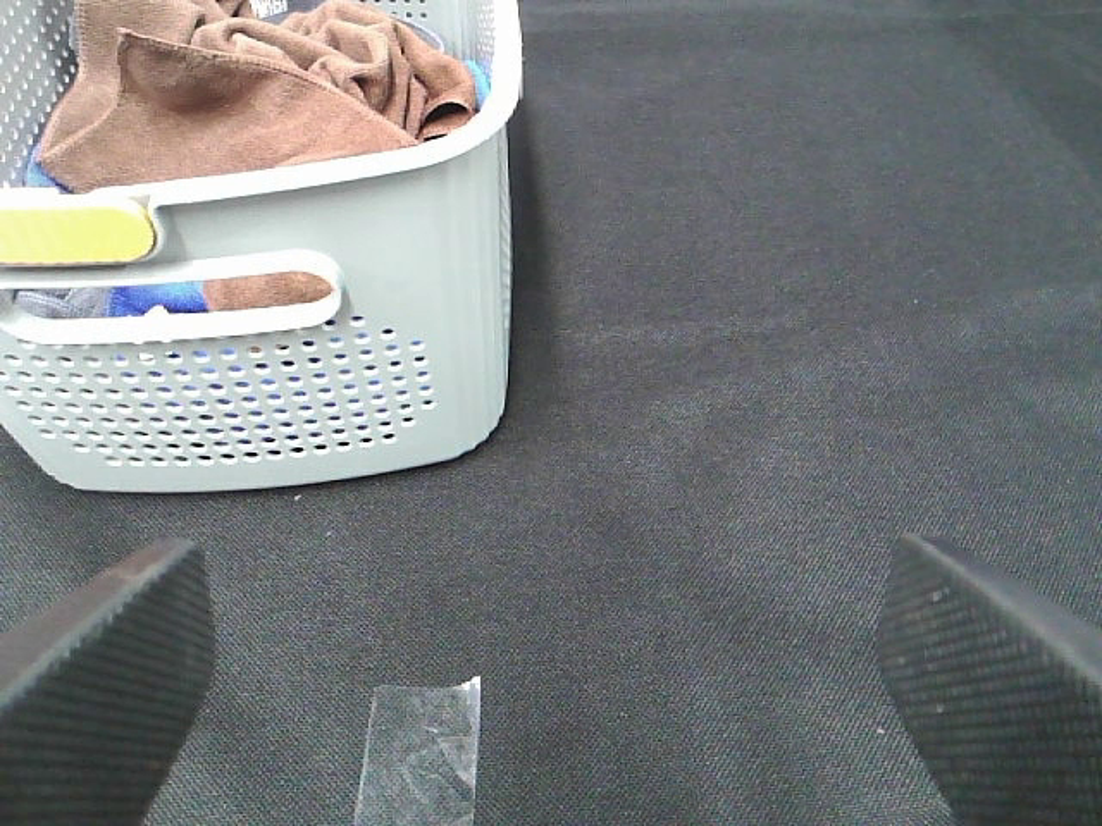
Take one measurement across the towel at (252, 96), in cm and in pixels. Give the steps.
True size ≈ 22.7 cm
Edges: (62, 96), (474, 96)
Size in pixels = 474 − 62 = 412 px
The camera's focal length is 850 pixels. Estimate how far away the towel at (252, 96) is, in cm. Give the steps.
Distance from the camera = focal length × true size / size in pixels = 850 × 22.7 / 412 = 46.8 cm
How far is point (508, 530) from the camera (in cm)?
40.1
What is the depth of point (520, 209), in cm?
55.4
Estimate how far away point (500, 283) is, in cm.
36.4
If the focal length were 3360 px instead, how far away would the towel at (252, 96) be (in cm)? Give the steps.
Distance from the camera = focal length × true size / size in pixels = 3360 × 22.7 / 412 = 185.1 cm
